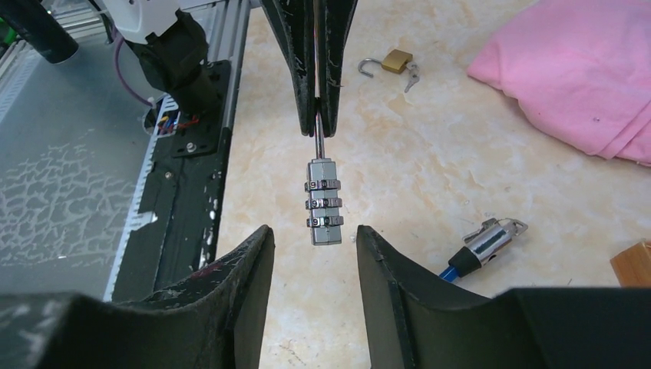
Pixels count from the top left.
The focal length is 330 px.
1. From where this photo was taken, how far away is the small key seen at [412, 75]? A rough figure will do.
about 48 cm
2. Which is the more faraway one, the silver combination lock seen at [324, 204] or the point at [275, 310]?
the point at [275, 310]
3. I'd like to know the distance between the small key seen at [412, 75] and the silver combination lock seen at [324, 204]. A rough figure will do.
about 41 cm
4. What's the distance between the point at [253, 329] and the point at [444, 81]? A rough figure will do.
about 45 cm
